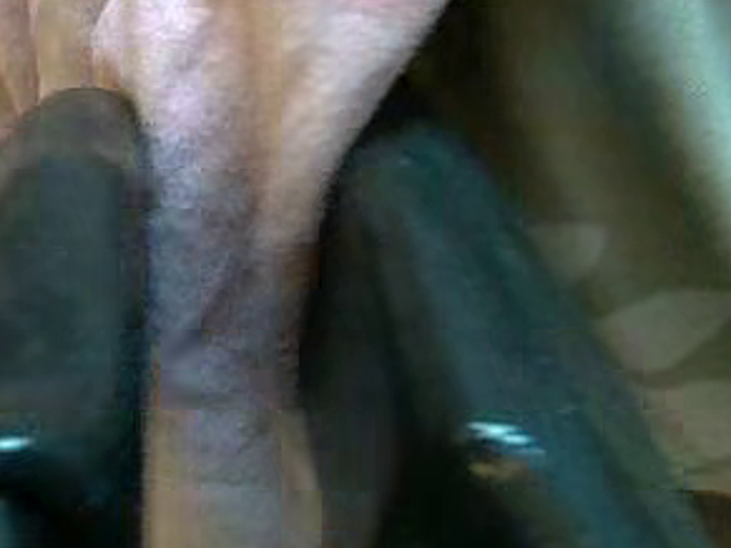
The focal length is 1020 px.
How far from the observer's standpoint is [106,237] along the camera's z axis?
2.50 inches

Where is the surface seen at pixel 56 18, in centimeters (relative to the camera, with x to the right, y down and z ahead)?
(-3.2, -2.6, 9.9)

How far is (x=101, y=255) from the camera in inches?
2.45

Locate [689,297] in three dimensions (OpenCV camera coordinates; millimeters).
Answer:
(26, 2, 89)

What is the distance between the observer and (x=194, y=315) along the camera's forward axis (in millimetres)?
83

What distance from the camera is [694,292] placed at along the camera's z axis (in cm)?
8.8

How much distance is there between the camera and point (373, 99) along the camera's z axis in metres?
0.07

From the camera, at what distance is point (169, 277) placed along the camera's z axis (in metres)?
0.08

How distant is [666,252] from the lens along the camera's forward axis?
0.09m

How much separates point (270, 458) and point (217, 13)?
0.04 m

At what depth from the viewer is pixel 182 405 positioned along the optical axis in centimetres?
9.0

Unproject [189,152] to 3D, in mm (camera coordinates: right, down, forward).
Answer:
(-14, -9, 76)

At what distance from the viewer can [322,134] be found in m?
0.07
